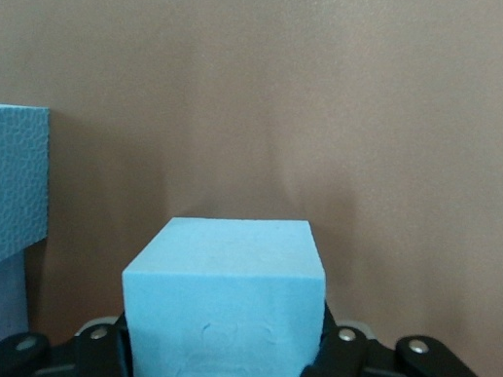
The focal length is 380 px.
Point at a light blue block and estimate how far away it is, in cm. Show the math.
Location: (224, 295)
Edges: (125, 308), (323, 308)
Size in the image = 323 − 125 = 198 px
Physical size ≈ 5.7 cm
Depth = focal length × physical size / size in the image = 380 × 5.7 / 198 = 10.9 cm
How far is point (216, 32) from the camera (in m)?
0.157
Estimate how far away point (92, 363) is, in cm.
9.2
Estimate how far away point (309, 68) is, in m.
0.156
